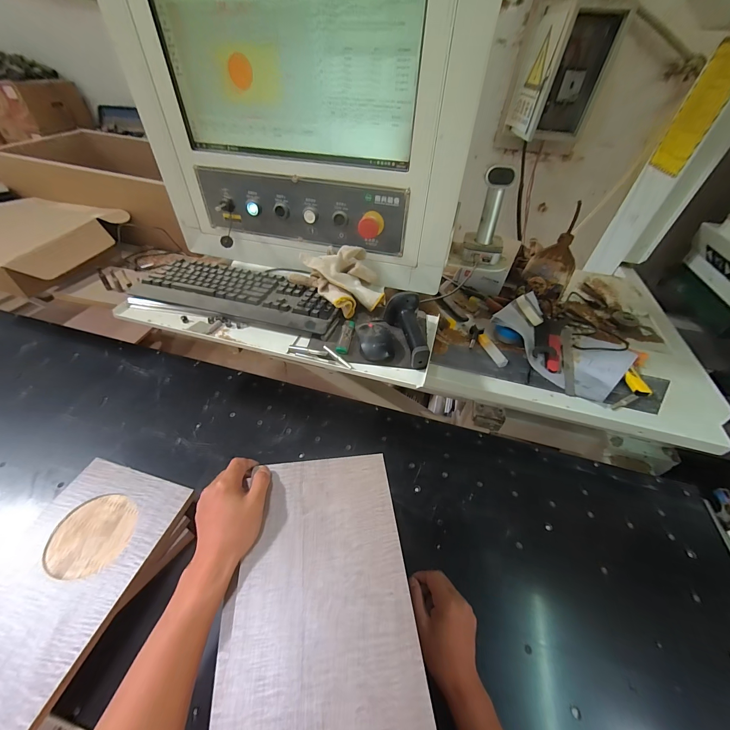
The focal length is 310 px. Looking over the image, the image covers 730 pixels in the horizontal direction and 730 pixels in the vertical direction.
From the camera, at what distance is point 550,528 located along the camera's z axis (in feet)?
1.88

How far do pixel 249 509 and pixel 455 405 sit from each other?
1206mm

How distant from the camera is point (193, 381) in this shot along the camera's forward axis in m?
0.78

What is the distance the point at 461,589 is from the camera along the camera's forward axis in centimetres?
50.9

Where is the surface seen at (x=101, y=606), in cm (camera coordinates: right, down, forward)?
(-34.8, 31.9, 40.5)

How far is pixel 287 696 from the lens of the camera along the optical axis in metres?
0.30

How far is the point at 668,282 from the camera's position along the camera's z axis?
1249 millimetres

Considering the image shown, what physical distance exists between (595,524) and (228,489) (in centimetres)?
65.1

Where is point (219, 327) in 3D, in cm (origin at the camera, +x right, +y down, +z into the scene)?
(-28.7, -7.3, 60.3)

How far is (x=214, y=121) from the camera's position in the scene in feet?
1.88

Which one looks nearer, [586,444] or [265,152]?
[265,152]

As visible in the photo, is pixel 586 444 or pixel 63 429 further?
pixel 586 444

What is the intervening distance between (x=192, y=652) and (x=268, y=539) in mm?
120

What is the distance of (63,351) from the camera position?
841 mm

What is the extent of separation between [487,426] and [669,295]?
103.3cm

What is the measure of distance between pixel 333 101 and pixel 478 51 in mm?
225

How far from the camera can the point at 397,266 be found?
2.116 feet

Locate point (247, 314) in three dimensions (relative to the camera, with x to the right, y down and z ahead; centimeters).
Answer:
(-23.3, -10.1, 60.8)

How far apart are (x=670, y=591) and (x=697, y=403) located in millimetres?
366

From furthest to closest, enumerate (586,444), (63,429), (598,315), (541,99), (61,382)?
(541,99), (586,444), (598,315), (61,382), (63,429)

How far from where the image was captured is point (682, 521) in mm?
592

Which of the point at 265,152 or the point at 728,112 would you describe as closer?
the point at 265,152

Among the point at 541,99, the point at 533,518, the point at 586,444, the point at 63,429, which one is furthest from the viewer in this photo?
the point at 541,99
